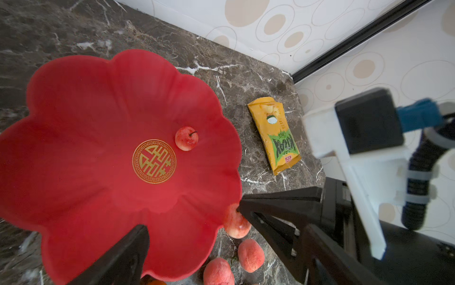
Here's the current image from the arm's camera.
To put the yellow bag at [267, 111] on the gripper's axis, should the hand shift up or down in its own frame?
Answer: Down.
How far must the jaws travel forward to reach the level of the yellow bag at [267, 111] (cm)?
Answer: Approx. 35.4 cm.
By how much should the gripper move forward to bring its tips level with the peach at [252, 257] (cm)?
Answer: Approx. 8.4 cm.
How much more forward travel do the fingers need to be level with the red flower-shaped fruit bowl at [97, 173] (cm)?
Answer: Approx. 8.5 cm.
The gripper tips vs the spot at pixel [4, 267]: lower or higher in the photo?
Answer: Higher.
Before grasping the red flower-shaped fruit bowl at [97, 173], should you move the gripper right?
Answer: No.
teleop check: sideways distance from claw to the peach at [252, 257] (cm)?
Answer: Right 4.2 cm.
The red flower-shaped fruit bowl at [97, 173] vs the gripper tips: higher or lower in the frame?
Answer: Higher.
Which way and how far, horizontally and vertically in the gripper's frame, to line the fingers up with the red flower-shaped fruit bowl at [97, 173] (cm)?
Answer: Left 14.6 cm, down 2.4 cm.
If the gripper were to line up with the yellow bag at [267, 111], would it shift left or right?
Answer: Right.
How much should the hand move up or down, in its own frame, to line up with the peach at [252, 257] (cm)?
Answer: Down 17.5 cm.
